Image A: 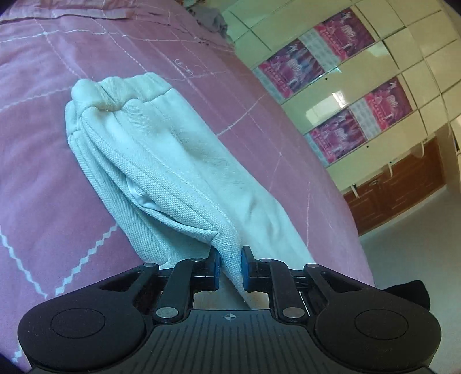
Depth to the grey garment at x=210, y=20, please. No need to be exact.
Around 84 centimeters.
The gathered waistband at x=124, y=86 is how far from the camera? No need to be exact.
About 17 centimeters.
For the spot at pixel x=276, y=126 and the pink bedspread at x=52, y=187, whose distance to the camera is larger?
The spot at pixel x=276, y=126 is more distant.
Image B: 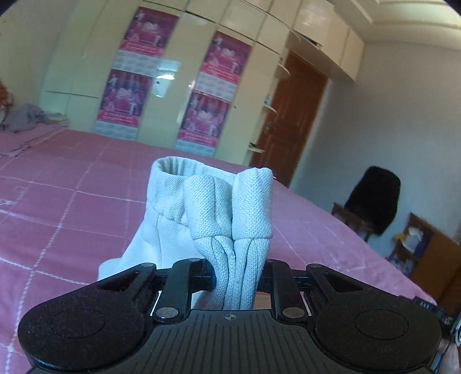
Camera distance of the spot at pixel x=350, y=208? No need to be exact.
222 centimeters or so.
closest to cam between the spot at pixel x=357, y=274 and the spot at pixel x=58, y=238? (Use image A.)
The spot at pixel x=58, y=238 is closer to the camera.
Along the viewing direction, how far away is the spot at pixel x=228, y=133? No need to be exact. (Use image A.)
Roughly 42 centimeters from the viewpoint.
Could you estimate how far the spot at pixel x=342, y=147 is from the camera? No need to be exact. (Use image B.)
Roughly 266 centimeters.
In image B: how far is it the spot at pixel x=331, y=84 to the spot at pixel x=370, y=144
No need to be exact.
Straight line: 129 centimeters.
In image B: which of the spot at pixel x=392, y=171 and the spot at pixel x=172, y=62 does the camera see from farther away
It would be the spot at pixel x=392, y=171.
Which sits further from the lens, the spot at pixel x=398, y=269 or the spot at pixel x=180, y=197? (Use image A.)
The spot at pixel x=398, y=269 is deeper.
